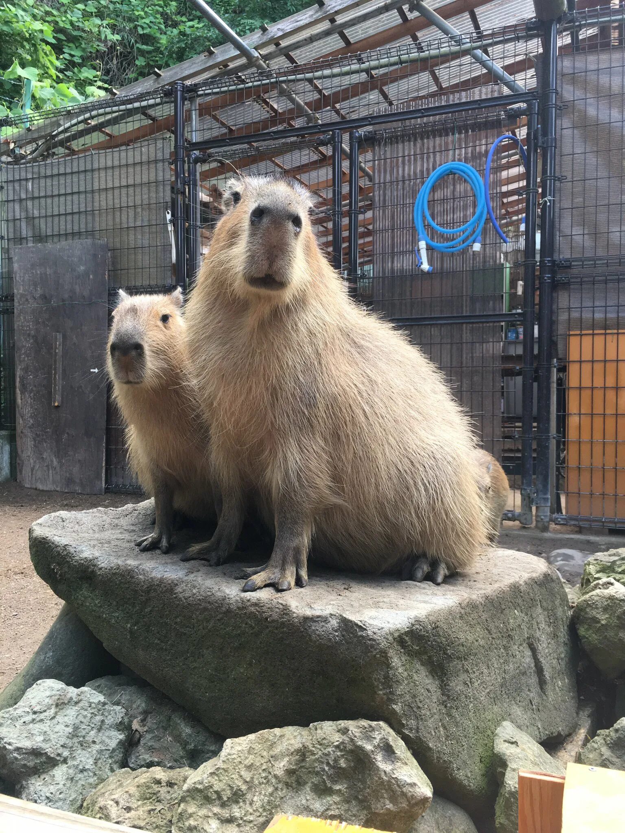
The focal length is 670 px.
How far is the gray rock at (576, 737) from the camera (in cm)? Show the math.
Endpoints: (595, 707), (559, 762)
True size ≈ 26.1 cm
Size in the image = √((595 − 559)² + (762 − 707)²) = 66 px
Distance from the camera = focal length × true size / size in the image = 670 × 26.1 / 66 = 265.0 cm
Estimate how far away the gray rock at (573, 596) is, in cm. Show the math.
Endpoints: (564, 580), (572, 608)
True size ≈ 15.2 cm
Size in the image = √((572 − 564)² + (608 − 580)²) = 29 px
Distance from the camera = focal length × true size / size in the image = 670 × 15.2 / 29 = 351.2 cm
